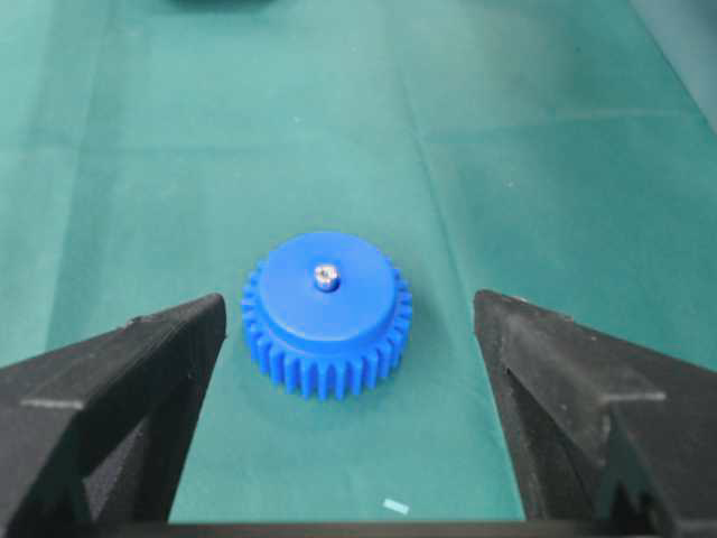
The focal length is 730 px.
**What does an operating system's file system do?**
It organizes how data is stored and retrieved as files on a storage device.

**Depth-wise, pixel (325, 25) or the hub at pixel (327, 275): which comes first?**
hub at pixel (327, 275)

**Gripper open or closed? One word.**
Open

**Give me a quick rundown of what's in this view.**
A blue toothed gear with a raised round top sits near the middle, with a small metal pin at its center. Two dark gripper fingers come in from the lower left and right. There's also a small pale strip near the bottom and a dark object cut off at the top edge.

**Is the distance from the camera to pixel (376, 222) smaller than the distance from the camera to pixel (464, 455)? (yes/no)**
no

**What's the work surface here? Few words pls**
A creased green sheet or mat

